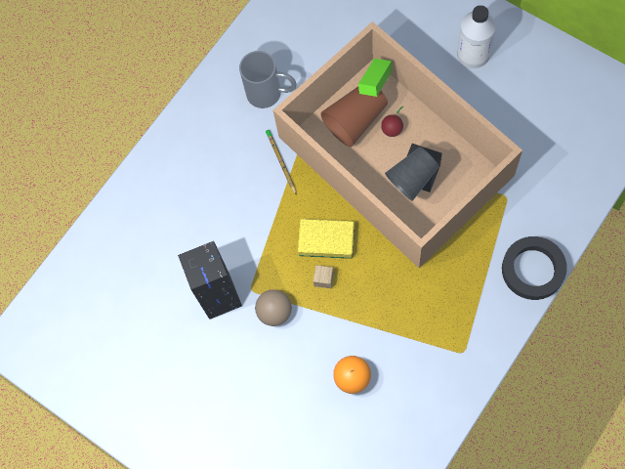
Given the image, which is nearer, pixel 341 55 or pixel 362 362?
pixel 362 362

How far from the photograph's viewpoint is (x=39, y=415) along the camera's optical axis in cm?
249.9

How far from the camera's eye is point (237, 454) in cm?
182.3

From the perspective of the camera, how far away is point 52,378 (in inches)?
74.39

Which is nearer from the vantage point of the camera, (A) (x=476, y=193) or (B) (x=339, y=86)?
(A) (x=476, y=193)

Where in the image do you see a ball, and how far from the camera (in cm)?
(392, 125), 196.5 cm

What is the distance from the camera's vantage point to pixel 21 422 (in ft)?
8.188

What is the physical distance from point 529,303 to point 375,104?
0.469 metres

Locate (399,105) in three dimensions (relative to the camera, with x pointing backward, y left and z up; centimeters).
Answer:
(-202.3, -17.1, 25.4)

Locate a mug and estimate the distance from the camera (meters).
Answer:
[259,71], 2.039 meters

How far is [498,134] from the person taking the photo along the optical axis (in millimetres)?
1862

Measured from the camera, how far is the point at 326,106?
203.2cm

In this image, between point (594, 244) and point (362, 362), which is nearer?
point (362, 362)

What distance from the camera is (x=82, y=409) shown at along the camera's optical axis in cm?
186.7

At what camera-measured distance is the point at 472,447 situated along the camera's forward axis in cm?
240.9

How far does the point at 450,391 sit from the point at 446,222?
301 millimetres

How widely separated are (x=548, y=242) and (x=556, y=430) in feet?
2.284

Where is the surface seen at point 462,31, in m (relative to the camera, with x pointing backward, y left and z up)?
(-1.951, -0.283, 0.383)

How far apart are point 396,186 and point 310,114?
24.1 centimetres
